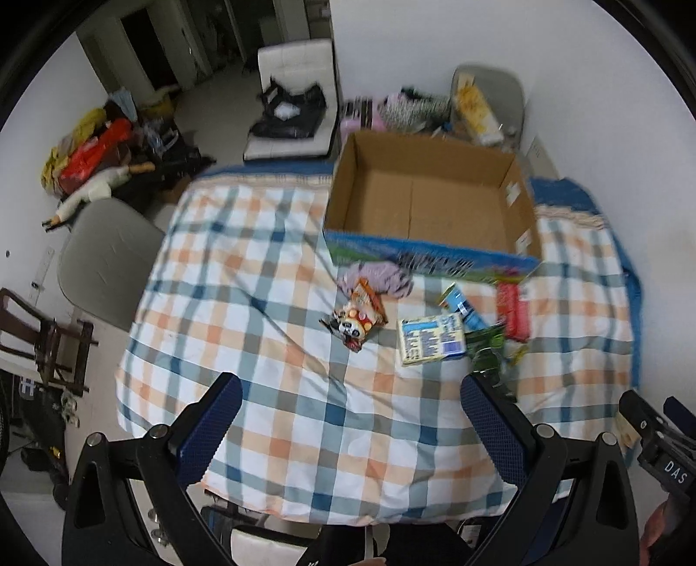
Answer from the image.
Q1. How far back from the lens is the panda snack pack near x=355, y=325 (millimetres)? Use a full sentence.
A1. The z-distance from the camera to the panda snack pack near x=355, y=325 is 364 millimetres.

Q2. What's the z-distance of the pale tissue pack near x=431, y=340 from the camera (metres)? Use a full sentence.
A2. The range from the camera to the pale tissue pack near x=431, y=340 is 0.348 metres.

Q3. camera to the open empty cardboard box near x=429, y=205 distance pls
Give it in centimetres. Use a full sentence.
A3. Relative to the camera, the open empty cardboard box near x=429, y=205 sits at a depth of 48.4 centimetres.

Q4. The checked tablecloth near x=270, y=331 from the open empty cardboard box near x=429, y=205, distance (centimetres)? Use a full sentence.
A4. The real-world distance between the checked tablecloth near x=270, y=331 and the open empty cardboard box near x=429, y=205 is approximately 37.1 centimetres.

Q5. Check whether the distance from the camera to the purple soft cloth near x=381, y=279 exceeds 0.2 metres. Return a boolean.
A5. true

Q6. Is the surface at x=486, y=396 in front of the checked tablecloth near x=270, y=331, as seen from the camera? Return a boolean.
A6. true

